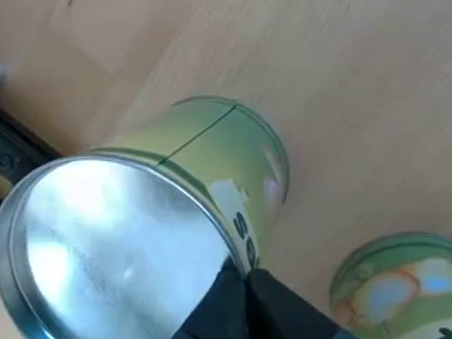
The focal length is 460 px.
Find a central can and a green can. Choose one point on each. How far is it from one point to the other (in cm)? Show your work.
Central can: at (93, 281), depth ≈ 14.0 cm
Green can: at (420, 300), depth ≈ 14.3 cm
Offset across the image ≈ 10.2 cm
Depth offset = 14.3 − 14.0 = 0.3 cm
Distance = √(offset across the image² + depth offset²) = √(10.2² + 0.3²) = 10.2 cm
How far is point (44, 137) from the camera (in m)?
0.271
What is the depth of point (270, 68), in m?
0.179
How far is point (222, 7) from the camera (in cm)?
17.6
